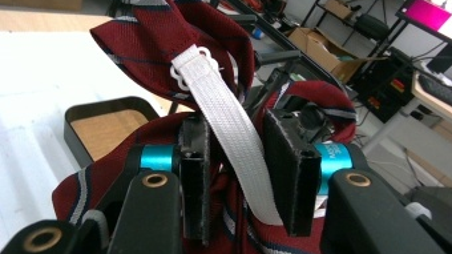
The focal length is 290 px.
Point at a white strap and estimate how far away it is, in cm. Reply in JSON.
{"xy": [225, 109], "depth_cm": 9.5}
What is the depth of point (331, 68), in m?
2.250
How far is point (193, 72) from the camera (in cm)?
9.6
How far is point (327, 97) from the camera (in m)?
0.130
